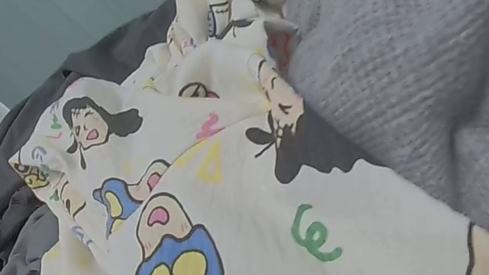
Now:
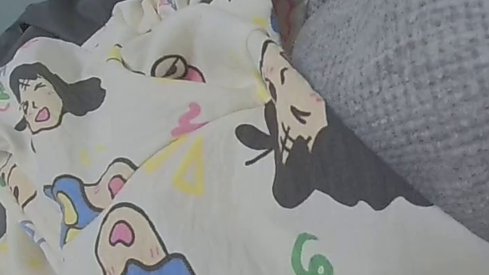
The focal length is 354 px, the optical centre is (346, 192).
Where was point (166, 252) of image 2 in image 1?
[191, 225]
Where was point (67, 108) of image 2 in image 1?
[112, 130]
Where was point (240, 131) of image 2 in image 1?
[249, 132]
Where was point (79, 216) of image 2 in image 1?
[124, 208]
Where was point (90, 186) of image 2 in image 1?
[132, 186]
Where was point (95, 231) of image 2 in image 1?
[136, 218]
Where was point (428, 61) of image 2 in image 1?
[362, 59]
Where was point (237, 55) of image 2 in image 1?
[243, 76]
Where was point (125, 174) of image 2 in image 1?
[161, 171]
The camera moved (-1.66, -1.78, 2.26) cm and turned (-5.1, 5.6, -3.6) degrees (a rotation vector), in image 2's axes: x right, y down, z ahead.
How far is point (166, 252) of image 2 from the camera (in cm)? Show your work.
In image 1: (191, 225)
Lens distortion: too large to triangulate
Depth by eye ≈ 8.8 cm
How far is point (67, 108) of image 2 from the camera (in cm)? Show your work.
In image 1: (112, 130)
Lens distortion: too large to triangulate
Depth by eye ≈ 11.1 cm
